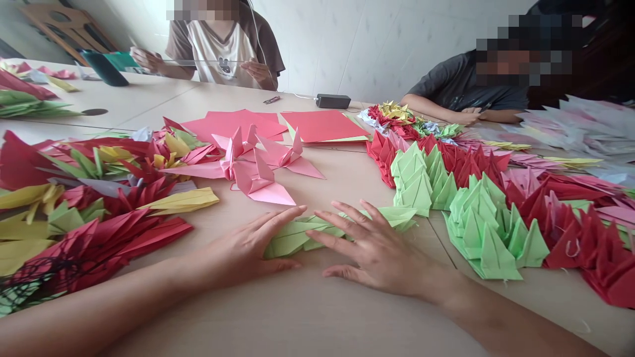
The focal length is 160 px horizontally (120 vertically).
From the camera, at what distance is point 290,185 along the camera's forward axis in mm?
324

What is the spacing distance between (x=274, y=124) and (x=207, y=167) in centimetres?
29.0

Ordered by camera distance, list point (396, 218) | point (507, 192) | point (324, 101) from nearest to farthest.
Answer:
point (396, 218) < point (507, 192) < point (324, 101)

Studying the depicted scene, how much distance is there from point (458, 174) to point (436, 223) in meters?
0.16

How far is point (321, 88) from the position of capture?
1.52m

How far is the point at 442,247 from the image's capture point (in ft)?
0.85

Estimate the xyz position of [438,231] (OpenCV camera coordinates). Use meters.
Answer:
(0.227, 0.123, 0.281)

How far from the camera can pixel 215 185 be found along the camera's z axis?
0.30 metres

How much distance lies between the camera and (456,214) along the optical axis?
0.907ft

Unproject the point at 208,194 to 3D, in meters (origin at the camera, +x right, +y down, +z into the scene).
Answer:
(-0.178, 0.035, 0.267)

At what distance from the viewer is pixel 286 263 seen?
0.624 ft

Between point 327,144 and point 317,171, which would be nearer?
point 317,171

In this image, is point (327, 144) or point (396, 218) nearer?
point (396, 218)

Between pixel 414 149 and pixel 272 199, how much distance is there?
1.050 feet

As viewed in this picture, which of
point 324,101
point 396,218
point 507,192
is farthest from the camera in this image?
point 324,101

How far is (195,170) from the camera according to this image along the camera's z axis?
27.3 cm

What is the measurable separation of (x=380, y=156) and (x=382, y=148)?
0.104ft

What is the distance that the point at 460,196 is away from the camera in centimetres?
28.5

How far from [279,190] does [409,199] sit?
0.25m

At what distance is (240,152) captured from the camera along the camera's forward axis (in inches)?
13.01

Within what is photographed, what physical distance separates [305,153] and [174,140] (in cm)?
28.2

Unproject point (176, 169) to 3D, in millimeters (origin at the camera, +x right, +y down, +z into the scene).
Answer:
(-225, -20, 257)
